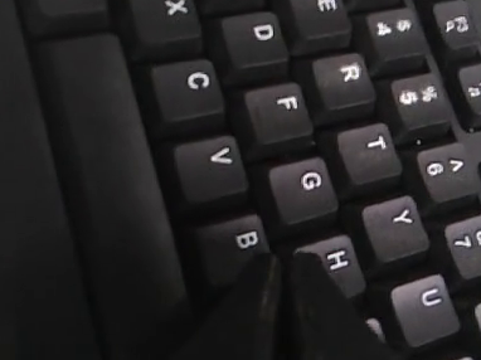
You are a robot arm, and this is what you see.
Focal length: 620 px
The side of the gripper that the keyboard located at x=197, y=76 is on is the left.
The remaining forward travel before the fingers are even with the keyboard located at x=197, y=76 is 3.8 centimeters.
